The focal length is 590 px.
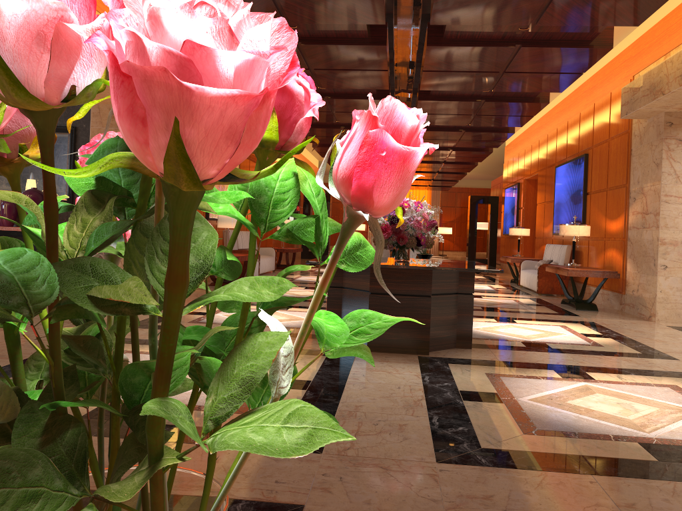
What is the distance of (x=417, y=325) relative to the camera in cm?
491

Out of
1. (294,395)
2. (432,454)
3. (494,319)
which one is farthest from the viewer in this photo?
(494,319)

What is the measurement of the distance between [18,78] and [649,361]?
566cm

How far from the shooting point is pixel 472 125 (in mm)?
11962

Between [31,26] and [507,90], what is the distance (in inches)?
372

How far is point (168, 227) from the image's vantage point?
279mm

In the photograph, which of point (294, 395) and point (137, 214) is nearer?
point (137, 214)

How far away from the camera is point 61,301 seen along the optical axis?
0.25 m

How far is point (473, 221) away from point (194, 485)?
20.8 metres

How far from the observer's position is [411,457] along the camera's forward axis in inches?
104

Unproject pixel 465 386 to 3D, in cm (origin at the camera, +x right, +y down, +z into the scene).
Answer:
(83, 103, 392)

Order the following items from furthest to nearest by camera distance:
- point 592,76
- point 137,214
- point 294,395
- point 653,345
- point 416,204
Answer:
point 592,76 → point 653,345 → point 416,204 → point 294,395 → point 137,214

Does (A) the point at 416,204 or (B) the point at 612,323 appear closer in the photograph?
(A) the point at 416,204

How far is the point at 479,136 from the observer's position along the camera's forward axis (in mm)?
13260

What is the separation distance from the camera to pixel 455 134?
42.8ft

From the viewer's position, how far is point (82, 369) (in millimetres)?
365

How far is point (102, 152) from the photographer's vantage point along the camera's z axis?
308mm

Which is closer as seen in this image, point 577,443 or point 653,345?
point 577,443

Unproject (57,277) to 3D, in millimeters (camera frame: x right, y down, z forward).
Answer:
(-109, 17, 227)

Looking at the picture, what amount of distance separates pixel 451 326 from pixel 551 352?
36.6 inches

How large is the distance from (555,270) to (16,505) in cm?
953

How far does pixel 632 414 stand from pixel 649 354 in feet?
7.18

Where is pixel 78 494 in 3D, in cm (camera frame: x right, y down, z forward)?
(-11, 11, 26)
